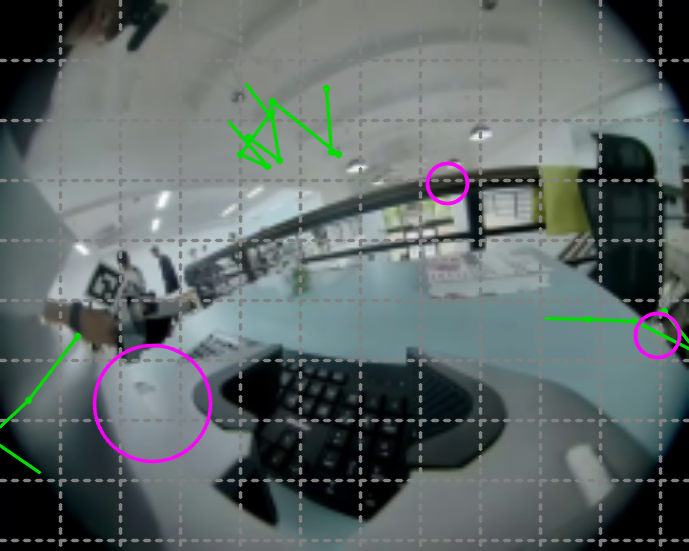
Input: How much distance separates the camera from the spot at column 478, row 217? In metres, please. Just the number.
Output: 0.51
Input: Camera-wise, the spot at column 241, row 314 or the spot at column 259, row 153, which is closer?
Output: spot at column 241, row 314
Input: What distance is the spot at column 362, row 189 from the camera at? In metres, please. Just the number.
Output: 6.69
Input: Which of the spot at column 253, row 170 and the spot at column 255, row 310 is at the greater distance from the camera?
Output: spot at column 253, row 170
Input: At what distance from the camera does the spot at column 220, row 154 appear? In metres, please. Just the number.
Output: 2.29
